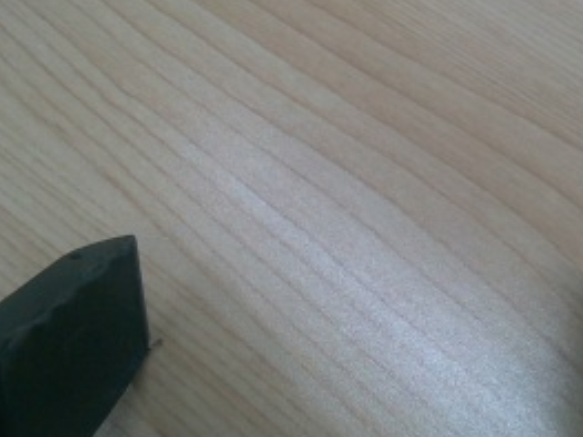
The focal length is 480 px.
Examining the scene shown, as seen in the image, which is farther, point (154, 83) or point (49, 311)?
point (154, 83)

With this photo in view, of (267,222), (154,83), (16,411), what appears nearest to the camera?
(16,411)

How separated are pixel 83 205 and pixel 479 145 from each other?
0.311 ft

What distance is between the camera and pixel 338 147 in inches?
4.61

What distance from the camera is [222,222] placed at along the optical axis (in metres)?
0.111

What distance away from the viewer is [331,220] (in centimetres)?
10.8

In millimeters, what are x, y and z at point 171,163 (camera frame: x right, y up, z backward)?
(-28, 13, -119)

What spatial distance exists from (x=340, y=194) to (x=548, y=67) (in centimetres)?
6.8

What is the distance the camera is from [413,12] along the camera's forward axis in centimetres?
13.6

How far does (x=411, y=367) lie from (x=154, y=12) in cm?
12.1

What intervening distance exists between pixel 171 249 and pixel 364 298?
43 mm

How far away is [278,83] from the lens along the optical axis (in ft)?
0.420

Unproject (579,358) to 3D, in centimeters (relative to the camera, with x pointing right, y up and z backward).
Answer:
(5.7, -2.8, -9.0)

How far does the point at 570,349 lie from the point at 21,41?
0.525 feet

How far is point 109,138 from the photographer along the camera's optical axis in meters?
0.124

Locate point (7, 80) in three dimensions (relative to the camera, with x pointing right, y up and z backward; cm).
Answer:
(-7.5, 3.7, -13.6)

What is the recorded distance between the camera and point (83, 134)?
126 millimetres

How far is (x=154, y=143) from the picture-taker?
122 mm

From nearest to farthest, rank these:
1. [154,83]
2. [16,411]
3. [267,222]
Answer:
[16,411] → [267,222] → [154,83]

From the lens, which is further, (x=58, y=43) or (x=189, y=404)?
(x=58, y=43)

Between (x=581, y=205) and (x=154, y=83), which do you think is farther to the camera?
(x=154, y=83)

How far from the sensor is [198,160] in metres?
0.119

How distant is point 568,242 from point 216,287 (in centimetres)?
7.7
